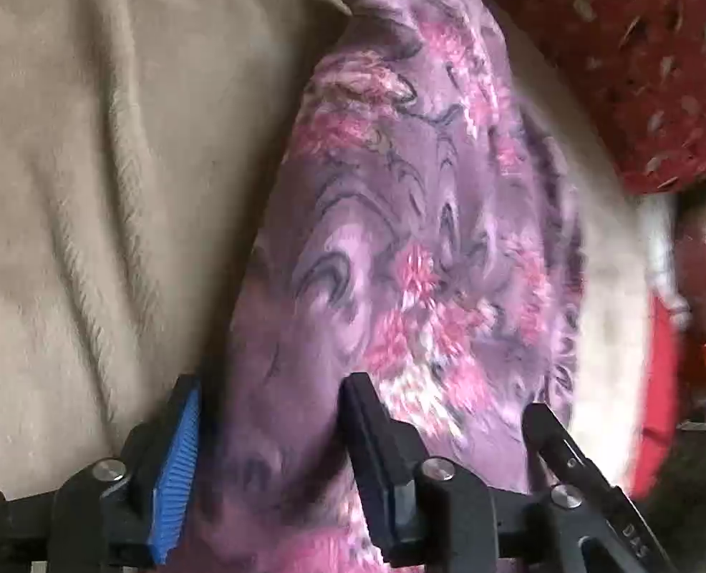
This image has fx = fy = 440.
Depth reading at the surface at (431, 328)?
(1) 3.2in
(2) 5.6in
2
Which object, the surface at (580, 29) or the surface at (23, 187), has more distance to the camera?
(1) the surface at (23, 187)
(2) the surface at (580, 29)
2
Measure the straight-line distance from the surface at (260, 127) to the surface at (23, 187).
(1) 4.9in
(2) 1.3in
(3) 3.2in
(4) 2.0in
3
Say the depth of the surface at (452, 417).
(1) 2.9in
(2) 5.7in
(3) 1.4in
2
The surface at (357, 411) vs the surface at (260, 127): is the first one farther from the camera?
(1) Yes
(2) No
2
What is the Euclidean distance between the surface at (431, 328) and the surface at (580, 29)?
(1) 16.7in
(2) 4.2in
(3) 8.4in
1
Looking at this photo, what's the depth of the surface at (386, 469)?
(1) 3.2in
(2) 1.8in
1
